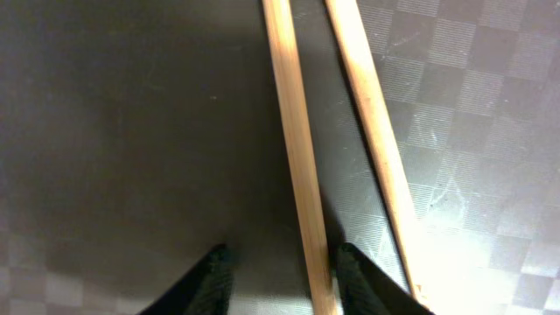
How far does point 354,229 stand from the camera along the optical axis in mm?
94

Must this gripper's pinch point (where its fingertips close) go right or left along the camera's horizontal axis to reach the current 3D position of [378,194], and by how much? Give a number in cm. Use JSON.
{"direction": "right", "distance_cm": 3.2}

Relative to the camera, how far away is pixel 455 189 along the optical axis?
91 millimetres

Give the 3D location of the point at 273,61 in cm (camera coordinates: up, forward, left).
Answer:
(2.8, 8.3, 0.3)

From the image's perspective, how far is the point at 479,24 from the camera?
0.082 meters

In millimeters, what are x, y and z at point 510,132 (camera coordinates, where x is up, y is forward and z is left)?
(8, 88, -71)

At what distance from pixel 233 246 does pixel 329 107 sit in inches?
2.17

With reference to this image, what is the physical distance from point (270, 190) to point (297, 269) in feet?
0.096

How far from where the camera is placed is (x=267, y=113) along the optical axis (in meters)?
0.087

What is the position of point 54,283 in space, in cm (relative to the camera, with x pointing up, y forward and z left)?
(-4.4, 9.7, 7.9)

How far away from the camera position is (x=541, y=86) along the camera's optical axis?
0.280 feet

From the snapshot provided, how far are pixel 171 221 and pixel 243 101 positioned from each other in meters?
0.046

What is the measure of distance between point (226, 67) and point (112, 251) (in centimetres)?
7.2

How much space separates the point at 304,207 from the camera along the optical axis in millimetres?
88

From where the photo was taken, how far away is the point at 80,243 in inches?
3.73

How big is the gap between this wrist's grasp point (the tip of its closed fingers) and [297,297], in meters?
0.016

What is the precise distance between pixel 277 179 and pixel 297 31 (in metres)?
0.045

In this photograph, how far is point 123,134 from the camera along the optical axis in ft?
0.288

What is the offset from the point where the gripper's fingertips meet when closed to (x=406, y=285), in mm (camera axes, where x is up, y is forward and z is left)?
(-10, 2, -44)

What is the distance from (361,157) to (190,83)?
0.187ft

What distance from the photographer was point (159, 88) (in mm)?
85
